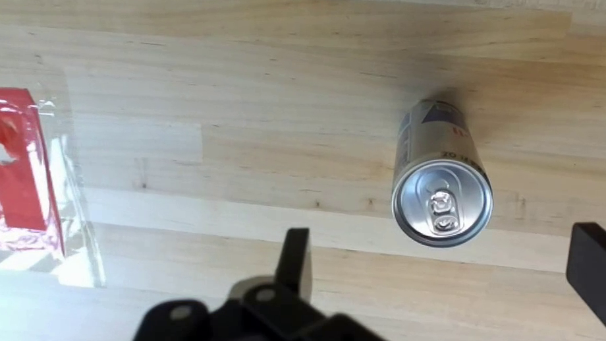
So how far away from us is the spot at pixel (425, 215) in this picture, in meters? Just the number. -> 0.248
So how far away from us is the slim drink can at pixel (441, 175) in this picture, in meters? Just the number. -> 0.243
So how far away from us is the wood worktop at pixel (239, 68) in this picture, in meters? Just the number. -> 0.388
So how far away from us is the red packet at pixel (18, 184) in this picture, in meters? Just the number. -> 0.469
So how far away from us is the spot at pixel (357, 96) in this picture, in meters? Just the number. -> 0.374
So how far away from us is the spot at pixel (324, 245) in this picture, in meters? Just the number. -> 0.423
